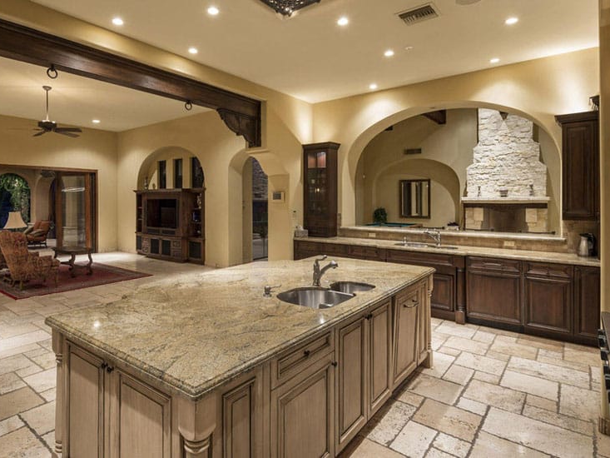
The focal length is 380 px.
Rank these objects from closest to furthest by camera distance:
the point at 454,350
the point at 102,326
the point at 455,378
1. the point at 102,326
2. the point at 455,378
3. the point at 454,350

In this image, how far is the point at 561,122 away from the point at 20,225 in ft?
36.9

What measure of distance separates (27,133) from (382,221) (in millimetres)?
9453

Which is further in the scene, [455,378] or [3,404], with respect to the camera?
[455,378]

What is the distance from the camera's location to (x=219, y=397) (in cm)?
135

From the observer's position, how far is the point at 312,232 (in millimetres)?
6645

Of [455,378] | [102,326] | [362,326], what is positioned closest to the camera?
[102,326]

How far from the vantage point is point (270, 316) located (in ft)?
6.47

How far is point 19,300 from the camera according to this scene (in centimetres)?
545

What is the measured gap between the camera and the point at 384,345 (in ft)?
8.37

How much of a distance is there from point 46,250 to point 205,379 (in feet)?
39.5

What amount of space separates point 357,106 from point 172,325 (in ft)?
17.9

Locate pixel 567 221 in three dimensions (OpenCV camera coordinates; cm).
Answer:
(302, -9, 454)

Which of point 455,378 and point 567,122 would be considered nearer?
point 455,378

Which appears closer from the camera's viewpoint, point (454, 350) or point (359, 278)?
point (359, 278)

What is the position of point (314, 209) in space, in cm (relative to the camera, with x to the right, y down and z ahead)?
(17, -34, 662)

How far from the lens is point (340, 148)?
21.6 feet

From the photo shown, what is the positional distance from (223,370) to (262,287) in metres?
1.28

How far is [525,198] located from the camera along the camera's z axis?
851 cm

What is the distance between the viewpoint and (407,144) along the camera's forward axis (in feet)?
35.2

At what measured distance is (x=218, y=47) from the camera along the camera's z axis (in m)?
4.44

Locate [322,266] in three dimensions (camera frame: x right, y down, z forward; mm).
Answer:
(156, 341, 3510)

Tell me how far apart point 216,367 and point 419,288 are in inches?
85.0
